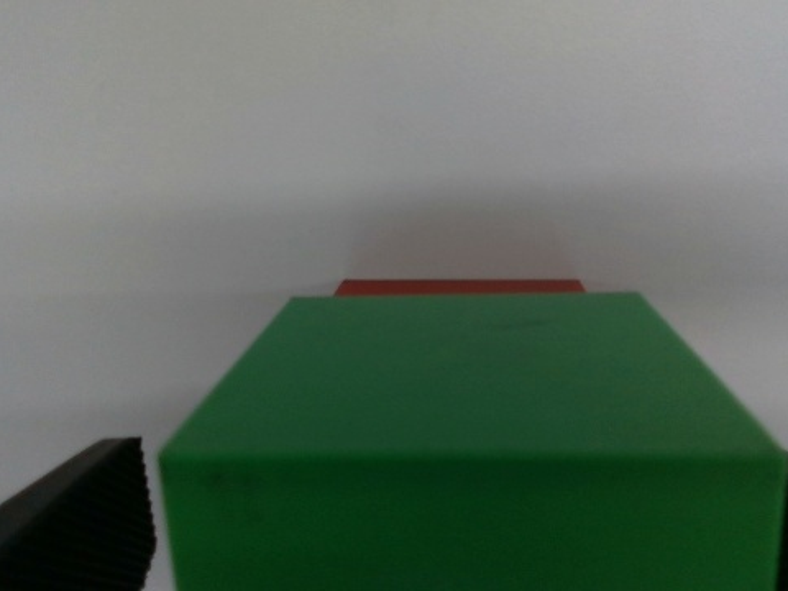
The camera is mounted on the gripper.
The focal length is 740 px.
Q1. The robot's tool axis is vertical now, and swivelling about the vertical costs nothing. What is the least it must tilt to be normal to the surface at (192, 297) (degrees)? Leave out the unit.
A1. 0

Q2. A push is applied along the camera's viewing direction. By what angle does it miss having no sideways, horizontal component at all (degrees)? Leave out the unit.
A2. 13

